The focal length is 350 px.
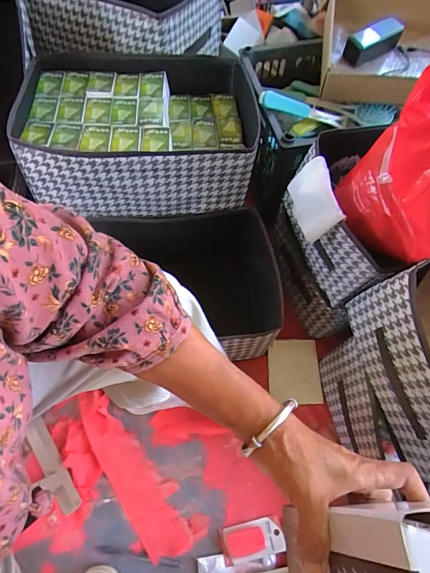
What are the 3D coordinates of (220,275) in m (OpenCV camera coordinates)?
(0.013, -0.026, 0.819)

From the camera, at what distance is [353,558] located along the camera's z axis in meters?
0.22

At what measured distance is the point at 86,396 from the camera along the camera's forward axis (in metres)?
0.73

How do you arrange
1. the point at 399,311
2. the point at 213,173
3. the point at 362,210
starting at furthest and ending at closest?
the point at 213,173, the point at 362,210, the point at 399,311

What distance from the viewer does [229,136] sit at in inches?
28.84

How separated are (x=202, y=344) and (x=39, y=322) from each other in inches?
4.87

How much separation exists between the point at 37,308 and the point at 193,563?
0.60 meters

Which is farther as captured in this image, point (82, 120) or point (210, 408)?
point (82, 120)

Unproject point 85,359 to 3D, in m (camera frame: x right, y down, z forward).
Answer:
(-0.108, 0.061, 0.294)

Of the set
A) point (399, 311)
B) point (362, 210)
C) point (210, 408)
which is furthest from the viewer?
point (362, 210)

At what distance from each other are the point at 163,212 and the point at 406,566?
647 mm

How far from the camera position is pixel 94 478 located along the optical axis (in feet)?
2.21

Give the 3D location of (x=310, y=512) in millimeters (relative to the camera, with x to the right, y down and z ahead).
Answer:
(65, 153, 238)

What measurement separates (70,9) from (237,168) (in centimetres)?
49.9

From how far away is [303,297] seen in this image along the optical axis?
0.79 m

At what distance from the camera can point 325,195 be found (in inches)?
22.51

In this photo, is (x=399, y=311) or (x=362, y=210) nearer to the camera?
(x=399, y=311)

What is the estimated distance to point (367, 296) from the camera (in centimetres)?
56.2

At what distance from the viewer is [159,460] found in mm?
691

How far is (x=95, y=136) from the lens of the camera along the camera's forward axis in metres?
0.65

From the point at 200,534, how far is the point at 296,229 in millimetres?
613

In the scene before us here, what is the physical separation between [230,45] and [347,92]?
42.5 cm

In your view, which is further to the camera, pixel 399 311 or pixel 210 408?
pixel 399 311
